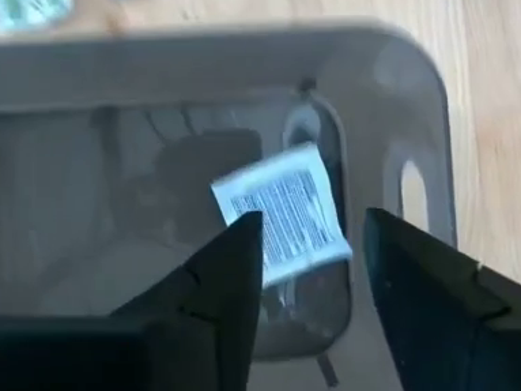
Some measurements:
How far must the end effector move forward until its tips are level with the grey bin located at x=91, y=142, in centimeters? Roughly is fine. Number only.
9

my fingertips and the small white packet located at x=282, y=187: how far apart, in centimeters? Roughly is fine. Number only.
9

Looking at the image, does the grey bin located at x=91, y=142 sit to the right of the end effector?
No

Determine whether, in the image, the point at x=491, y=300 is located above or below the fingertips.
Below

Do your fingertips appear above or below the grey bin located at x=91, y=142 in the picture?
Below

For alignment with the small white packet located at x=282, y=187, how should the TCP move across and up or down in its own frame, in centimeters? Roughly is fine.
1 left / 3 down

